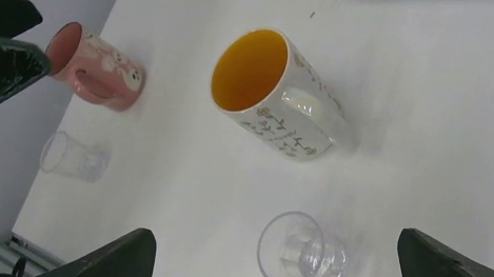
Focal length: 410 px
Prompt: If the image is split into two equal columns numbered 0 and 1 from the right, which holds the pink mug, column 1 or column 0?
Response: column 1

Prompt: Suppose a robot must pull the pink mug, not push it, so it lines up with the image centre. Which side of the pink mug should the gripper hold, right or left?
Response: right

